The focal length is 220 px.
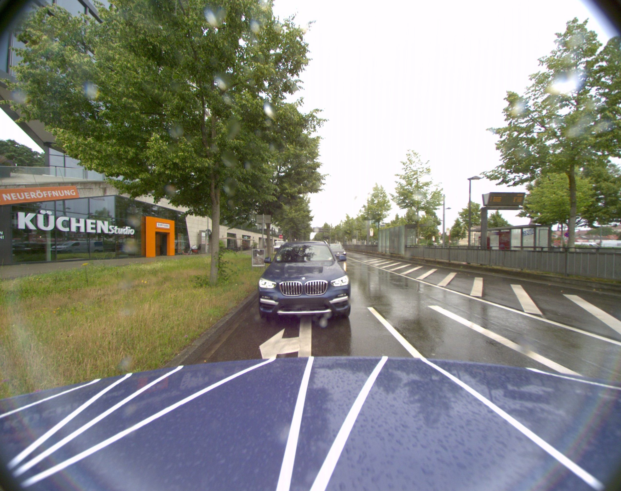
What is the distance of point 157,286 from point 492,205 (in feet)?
47.0

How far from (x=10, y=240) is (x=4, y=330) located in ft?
47.1

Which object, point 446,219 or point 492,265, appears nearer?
point 492,265

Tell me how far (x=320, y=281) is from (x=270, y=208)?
13.0 metres

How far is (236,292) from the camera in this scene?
22.0ft

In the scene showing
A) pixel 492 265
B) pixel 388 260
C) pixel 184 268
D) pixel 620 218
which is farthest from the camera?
pixel 620 218

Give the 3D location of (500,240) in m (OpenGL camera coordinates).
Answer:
(20.09, 0.84, -23.17)

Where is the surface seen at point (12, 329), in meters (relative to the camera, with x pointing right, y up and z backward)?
(-4.76, -1.29, -3.47)

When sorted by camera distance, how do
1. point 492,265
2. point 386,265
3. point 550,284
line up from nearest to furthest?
1. point 550,284
2. point 492,265
3. point 386,265

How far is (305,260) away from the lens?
288 inches

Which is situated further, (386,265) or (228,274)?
(386,265)

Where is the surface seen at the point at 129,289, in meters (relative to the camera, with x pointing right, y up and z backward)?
(-5.71, -1.29, -6.83)

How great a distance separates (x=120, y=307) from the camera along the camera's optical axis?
4.85 m

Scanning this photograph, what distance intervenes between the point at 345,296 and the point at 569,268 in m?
7.99

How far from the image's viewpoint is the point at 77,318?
410cm

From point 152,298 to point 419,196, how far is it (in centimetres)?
1657

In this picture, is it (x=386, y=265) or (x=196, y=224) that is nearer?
(x=386, y=265)

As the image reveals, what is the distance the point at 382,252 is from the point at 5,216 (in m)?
27.7

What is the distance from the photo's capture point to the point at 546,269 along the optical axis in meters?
7.50

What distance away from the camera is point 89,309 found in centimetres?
488

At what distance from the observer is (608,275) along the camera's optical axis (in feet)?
19.5

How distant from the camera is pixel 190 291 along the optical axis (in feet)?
21.6

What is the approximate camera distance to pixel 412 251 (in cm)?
1720
